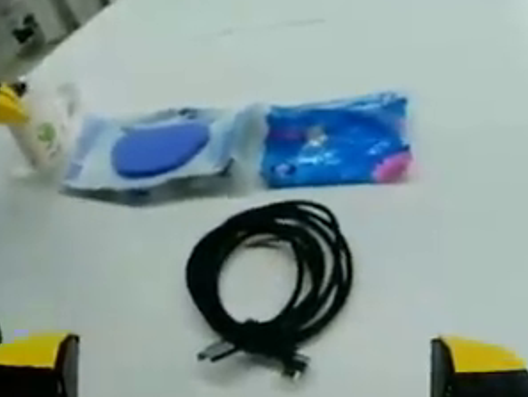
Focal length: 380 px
Longest side of the blue pouch at (340, 143) — how long? A rough figure will do. Write numbers in words.
Answer: five inches
Depth reading at the blue disc? A rough figure will do. Write numbers in words.
Answer: fourteen inches
how far away is the blue pouch at (340, 143) from the blue disc at (150, 152)
A rough figure will do. Write numbers in words.
Answer: seven inches
